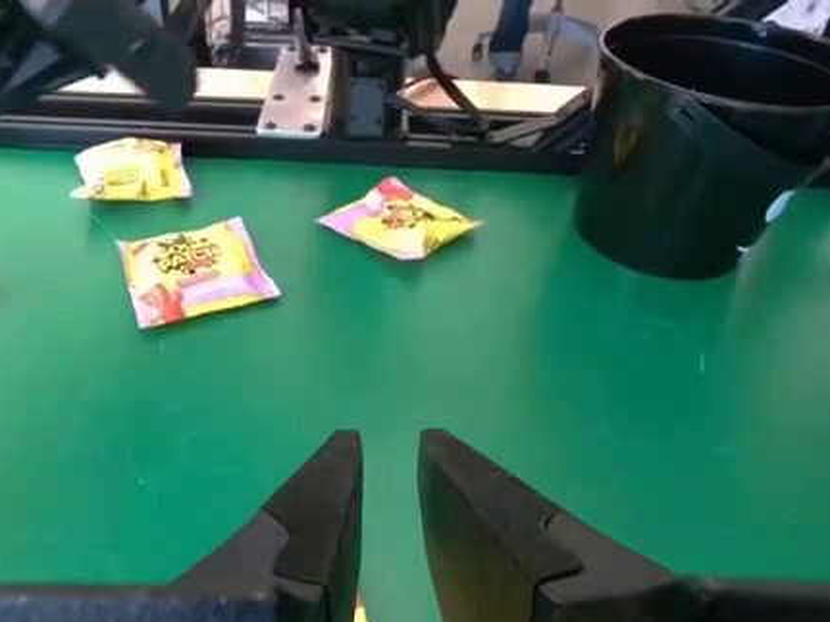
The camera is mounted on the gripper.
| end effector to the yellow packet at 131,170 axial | 35 cm |
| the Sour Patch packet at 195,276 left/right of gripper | Left |
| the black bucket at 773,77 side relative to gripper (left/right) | Right |
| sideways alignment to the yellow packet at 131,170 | Left: 16 cm |
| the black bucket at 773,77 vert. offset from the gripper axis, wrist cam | Up: 9 cm |
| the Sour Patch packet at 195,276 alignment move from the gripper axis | Left: 10 cm; down: 3 cm |
